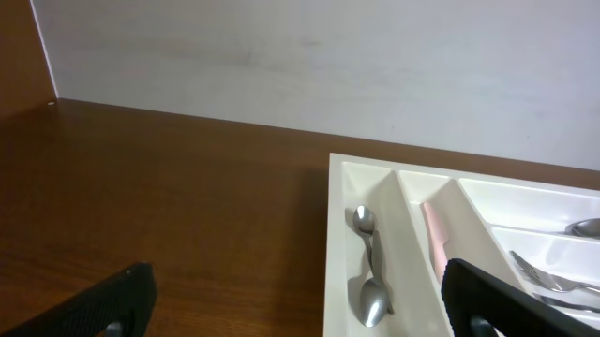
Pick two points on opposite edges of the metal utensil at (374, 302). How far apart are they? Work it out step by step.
Physical span ~ 2.5 cm
Endpoints: (360, 302), (388, 302)
Span in the image = 388 - 360 = 28 px
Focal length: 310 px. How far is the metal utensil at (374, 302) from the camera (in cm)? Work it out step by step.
Depth = focal length * physical span / span in the image = 310 * 2.5 / 28 = 27.7 cm
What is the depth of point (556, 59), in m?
0.511
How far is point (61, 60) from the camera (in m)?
0.603
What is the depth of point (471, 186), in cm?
42.2
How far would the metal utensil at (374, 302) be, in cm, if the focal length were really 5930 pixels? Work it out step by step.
Depth = focal length * physical span / span in the image = 5930 * 2.5 / 28 = 529.5 cm
